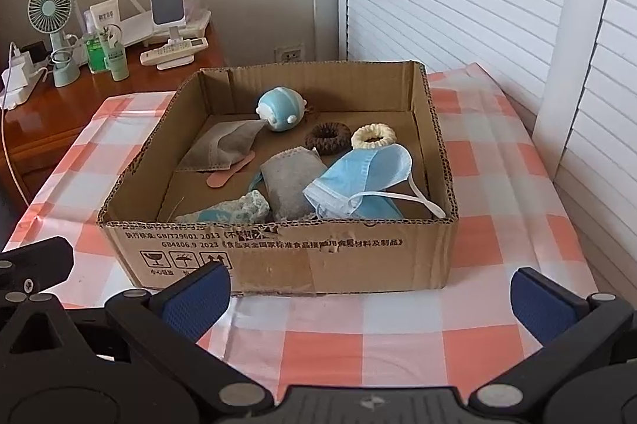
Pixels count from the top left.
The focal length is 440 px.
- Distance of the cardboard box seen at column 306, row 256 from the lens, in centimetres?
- About 28.6 cm from the camera.
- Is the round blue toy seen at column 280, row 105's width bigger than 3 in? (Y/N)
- N
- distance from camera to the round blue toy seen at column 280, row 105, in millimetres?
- Close to 438 mm.
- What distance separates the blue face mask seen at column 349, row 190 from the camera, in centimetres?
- It's about 30.1 cm away.
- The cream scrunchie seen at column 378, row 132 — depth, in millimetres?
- Roughly 447 mm.
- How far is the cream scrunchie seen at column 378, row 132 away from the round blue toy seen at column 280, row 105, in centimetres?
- My estimate is 10.4 cm.
